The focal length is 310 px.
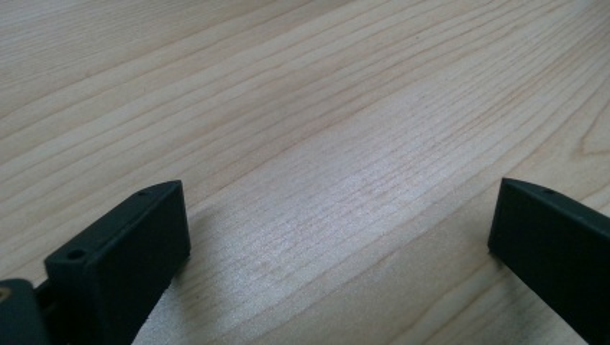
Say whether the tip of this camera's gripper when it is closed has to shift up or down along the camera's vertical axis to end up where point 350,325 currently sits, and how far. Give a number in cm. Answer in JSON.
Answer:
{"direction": "down", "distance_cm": 4.3}

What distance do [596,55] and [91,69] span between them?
25.0cm

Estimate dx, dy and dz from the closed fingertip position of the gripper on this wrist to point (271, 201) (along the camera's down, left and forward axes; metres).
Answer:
(0.004, 0.023, 0.008)

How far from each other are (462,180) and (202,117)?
11.2cm

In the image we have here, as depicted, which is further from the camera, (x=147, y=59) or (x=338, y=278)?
(x=147, y=59)

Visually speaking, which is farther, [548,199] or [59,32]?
[59,32]

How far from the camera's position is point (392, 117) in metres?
0.140

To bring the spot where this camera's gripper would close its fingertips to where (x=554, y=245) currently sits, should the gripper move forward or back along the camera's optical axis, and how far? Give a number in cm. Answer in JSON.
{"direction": "back", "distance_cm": 4.5}

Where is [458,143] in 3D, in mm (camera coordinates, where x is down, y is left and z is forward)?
(-13, -66, 134)

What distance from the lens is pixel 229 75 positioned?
146 millimetres

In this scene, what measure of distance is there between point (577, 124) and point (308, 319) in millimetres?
144

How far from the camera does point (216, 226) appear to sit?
0.117 meters

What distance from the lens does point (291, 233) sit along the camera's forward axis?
0.116m

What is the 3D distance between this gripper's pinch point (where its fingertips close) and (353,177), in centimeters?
1.7

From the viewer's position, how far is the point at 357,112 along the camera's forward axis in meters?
0.140

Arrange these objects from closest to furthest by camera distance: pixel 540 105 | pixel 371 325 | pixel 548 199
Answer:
pixel 548 199, pixel 371 325, pixel 540 105

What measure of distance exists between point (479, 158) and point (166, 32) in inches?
6.42

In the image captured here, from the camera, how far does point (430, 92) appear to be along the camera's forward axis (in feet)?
0.480

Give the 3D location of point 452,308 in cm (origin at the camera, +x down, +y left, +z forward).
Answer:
(4.6, -5.0, 10.6)

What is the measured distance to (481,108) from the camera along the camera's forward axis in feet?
0.467

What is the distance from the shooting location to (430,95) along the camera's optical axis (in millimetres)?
146

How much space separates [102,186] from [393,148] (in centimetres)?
11.9

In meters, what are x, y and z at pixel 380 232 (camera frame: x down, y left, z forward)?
(0.022, -0.028, 0.117)

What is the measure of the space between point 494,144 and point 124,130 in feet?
0.521

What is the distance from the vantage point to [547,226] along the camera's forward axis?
2.78 inches

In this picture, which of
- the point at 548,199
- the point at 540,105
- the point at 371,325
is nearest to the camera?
the point at 548,199
